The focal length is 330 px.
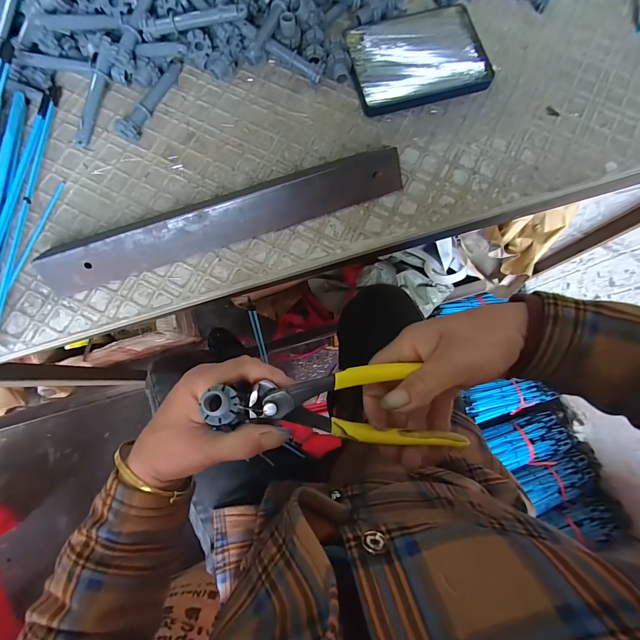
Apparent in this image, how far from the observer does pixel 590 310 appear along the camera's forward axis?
0.214 metres

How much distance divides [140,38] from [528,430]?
3.691 ft

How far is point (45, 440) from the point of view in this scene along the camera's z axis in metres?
0.970

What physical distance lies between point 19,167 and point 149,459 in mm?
288

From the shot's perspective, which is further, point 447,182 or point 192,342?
point 192,342

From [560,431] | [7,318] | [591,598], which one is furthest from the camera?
[560,431]

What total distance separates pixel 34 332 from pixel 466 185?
404 mm

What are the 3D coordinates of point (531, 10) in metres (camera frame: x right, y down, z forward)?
(0.219, -0.320, 0.342)

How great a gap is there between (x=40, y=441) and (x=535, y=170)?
1.307 meters

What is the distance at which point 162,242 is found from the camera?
0.281m

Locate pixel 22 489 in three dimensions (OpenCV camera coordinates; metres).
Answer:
(-0.880, 0.500, 0.978)

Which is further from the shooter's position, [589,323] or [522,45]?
[522,45]

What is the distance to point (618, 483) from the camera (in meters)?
0.888

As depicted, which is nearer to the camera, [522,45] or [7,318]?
[7,318]

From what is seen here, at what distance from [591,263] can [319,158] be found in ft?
2.635

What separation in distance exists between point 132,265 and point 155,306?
40mm

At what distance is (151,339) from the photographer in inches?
33.11

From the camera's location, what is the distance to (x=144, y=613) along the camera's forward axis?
0.251 m

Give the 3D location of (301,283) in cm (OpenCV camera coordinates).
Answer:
(-5.9, -11.5, 104.6)

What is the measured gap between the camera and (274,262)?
0.968ft

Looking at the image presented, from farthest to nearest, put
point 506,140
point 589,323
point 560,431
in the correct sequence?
point 560,431
point 506,140
point 589,323

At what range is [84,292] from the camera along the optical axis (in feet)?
0.951

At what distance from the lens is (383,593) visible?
0.169m
